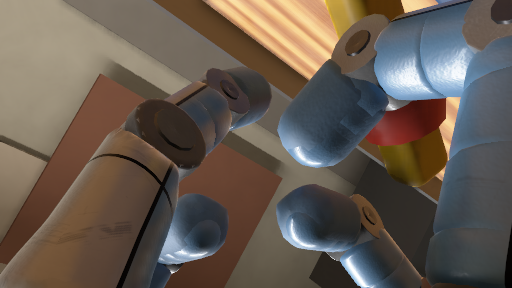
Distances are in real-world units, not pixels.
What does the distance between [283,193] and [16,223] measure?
2.138 meters

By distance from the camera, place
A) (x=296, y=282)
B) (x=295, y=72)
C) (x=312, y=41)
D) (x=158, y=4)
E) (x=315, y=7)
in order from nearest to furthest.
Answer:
(x=315, y=7) → (x=312, y=41) → (x=158, y=4) → (x=295, y=72) → (x=296, y=282)

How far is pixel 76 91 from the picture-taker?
122.36 inches

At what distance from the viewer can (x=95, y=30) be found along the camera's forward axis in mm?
3096

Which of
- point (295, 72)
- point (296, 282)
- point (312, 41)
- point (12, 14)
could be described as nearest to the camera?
point (312, 41)

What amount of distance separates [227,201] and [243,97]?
3571mm

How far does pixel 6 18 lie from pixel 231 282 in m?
2.685

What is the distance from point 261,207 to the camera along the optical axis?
3801 mm

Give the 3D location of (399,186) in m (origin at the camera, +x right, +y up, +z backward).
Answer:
(1.156, -0.342, -3.616)

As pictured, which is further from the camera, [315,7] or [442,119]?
[315,7]

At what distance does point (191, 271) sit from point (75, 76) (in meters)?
1.730

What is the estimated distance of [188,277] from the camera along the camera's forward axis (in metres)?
3.595

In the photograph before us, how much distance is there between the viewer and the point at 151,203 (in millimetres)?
64

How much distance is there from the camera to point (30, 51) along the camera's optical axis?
2.936m

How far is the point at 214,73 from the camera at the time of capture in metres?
0.104

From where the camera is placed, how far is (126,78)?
324.8 cm

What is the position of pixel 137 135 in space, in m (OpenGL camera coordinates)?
(-0.019, 0.001, -0.074)

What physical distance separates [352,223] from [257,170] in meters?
3.615

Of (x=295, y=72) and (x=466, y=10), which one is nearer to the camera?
(x=466, y=10)

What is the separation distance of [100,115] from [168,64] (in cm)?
63.0

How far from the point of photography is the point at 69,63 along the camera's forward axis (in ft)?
10.028

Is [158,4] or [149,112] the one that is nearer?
[149,112]

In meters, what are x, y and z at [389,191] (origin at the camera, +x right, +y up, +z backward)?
(1.092, -0.388, -3.672)
